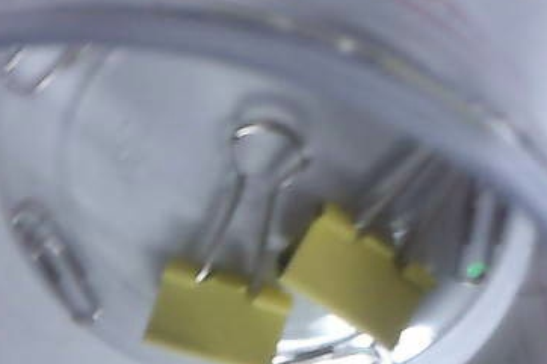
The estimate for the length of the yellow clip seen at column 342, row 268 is 2.4 centimetres.
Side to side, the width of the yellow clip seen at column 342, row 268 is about 1.5 centimetres.
